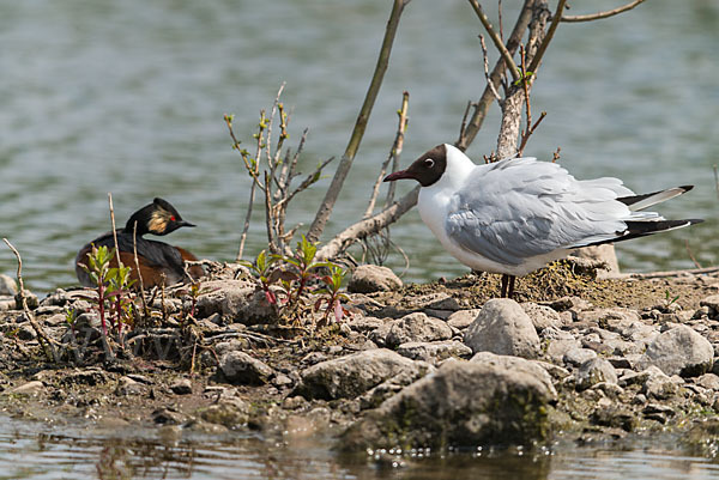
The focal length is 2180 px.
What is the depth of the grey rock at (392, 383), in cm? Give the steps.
Edges: (360, 410), (432, 364)
Actual size ≈ 42.3 cm
Size in pixels = √((432 - 360)² + (410 - 364)²) = 85 px
Distance = focal length × actual size / size in pixels = 2180 × 42.3 / 85 = 1084.9 cm
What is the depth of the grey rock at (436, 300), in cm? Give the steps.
Edges: (416, 300), (460, 303)
Actual size ≈ 29.5 cm
Size in pixels = √((460 - 416)² + (303 - 300)²) = 44 px
Distance = focal length × actual size / size in pixels = 2180 × 29.5 / 44 = 1461.6 cm
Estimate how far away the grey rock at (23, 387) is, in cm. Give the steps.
Edges: (3, 391), (44, 387)
Actual size ≈ 22.0 cm
Size in pixels = √((44 - 3)² + (391 - 387)²) = 41 px
Distance = focal length × actual size / size in pixels = 2180 × 22.0 / 41 = 1169.8 cm
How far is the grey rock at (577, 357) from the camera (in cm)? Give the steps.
Edges: (565, 363), (591, 349)
Actual size ≈ 15.8 cm
Size in pixels = √((591 - 565)² + (363 - 349)²) = 30 px
Distance = focal length × actual size / size in pixels = 2180 × 15.8 / 30 = 1148.1 cm
